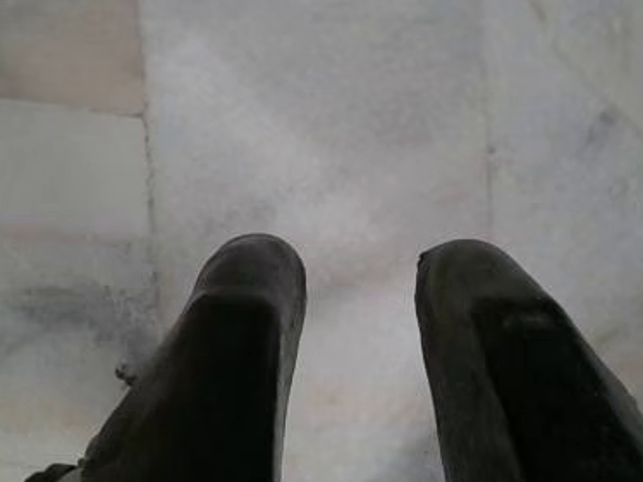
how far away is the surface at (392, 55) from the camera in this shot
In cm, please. Around 66.3 centimetres.
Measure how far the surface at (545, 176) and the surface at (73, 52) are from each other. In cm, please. Around 46.8 centimetres.
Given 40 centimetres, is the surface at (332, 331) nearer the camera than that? No.
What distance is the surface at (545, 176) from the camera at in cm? Around 68.7 centimetres.
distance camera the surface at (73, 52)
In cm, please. Around 63.3 centimetres.
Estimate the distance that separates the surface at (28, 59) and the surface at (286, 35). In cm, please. Around 24.0 centimetres.
